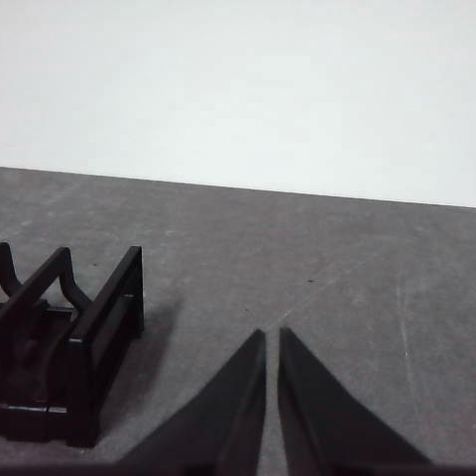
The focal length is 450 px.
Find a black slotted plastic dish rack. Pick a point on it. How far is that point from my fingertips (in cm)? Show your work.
Where the fingertips would meet: at (274, 344), depth ≈ 12.3 cm
Black slotted plastic dish rack: at (1, 349), depth ≈ 24.8 cm
Forward = object depth − fingertip depth = 24.8 − 12.3 = 12.5 cm
Right of the fingertips ≈ -15.0 cm
Down from the fingertips ≈ 3.3 cm
Total distance = √(forward² + right² + down²) = √(12.5² + (-15.0)² + 3.3²) = 19.8 cm
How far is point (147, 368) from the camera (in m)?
0.332
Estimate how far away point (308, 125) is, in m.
0.696
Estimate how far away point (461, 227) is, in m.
0.669
